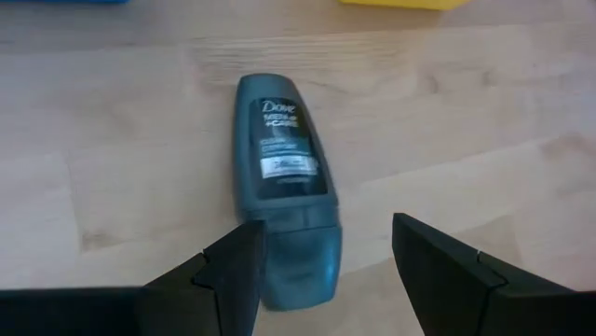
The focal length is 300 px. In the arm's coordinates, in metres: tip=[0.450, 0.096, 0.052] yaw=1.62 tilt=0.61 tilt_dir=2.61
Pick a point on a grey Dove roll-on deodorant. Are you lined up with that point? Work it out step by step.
Grey Dove roll-on deodorant: at (284, 187)
Going straight down, the gripper lands at: (310, 223)
Error right in the image ≈ -0.010 m
Error up in the image ≈ 0.015 m
Image right, in the arm's axes = (cos(yaw), sin(yaw)) = (cos(1.62), sin(1.62)) = (-0.049, 0.999)
Image up, in the arm's axes = (-sin(yaw), cos(yaw)) = (-0.999, -0.049)
Move = error right * image right + error up * image up = -0.010 * (-0.049, 0.999) + 0.015 * (-0.999, -0.049) = (-0.014, -0.011) m
Goal = tip + move = (0.450, 0.096) + (-0.014, -0.011) = (0.436, 0.085) m
Distance to move = sqrt((-0.014)^2 + (-0.011)^2) = 0.018 m
Lined up (within 0.02 m)? 0.018 < 0.02, so yes
